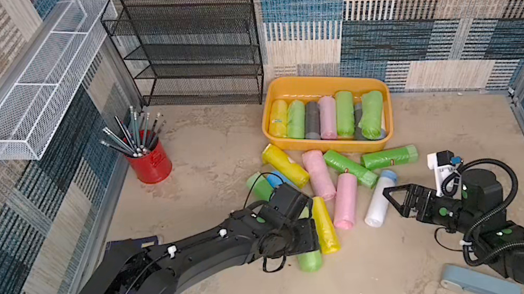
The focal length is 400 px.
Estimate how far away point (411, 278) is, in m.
0.883
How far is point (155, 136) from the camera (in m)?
0.989
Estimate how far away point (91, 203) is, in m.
1.017
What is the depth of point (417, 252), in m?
0.910
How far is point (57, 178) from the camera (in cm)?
88.1
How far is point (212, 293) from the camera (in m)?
0.867
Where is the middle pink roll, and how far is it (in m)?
(346, 183), 0.994 m
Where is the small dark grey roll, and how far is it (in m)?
(312, 109), 1.144 m
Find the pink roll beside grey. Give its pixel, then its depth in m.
(327, 103), 1.144 m
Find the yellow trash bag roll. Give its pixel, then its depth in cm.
(279, 114), 113.0 cm
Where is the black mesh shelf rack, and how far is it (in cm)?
(181, 44), 111.4 cm
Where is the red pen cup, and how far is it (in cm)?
(154, 167), 108.1 cm
